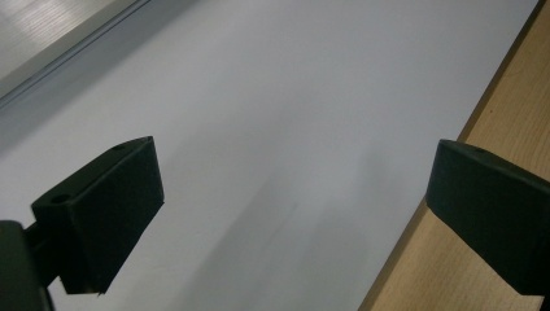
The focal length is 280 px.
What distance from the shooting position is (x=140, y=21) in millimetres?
223

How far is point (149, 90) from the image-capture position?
18.4 cm

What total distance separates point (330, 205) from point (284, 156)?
0.114 ft

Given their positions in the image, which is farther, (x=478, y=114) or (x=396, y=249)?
(x=478, y=114)

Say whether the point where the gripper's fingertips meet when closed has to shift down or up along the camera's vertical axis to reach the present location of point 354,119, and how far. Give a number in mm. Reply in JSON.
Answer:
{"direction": "up", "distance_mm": 22}

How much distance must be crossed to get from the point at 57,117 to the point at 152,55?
0.242ft

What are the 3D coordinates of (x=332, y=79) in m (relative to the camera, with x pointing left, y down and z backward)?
(-0.035, -0.046, -0.170)

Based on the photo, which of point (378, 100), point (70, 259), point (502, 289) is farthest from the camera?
point (378, 100)

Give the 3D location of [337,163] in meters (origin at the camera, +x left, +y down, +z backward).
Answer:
(-0.032, 0.004, -0.142)

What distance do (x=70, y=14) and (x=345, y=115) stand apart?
21.9 centimetres

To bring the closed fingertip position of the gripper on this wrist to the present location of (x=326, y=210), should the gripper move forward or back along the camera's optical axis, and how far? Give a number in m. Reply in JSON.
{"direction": "forward", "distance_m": 0.019}

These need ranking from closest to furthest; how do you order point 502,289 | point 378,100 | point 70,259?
point 70,259 → point 502,289 → point 378,100

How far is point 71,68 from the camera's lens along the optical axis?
20.4 centimetres

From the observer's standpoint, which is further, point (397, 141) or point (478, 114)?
point (478, 114)

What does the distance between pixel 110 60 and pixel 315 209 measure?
0.599 feet

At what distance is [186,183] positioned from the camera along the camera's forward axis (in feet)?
0.480

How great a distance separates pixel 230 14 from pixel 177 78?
6.9cm

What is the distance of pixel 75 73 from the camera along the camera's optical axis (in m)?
0.201

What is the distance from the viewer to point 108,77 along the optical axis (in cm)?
19.5

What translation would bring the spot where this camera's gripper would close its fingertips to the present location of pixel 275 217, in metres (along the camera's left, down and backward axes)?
(0.010, 0.027, -0.020)

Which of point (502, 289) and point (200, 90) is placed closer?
point (502, 289)

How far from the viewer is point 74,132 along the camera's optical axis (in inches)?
6.81

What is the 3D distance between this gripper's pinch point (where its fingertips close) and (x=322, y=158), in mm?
36

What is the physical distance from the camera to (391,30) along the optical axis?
18.4 cm

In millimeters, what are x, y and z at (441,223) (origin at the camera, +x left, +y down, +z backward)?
(-79, 32, -133)

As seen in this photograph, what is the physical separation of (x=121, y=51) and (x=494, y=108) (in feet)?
0.828

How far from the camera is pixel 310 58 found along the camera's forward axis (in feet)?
0.591
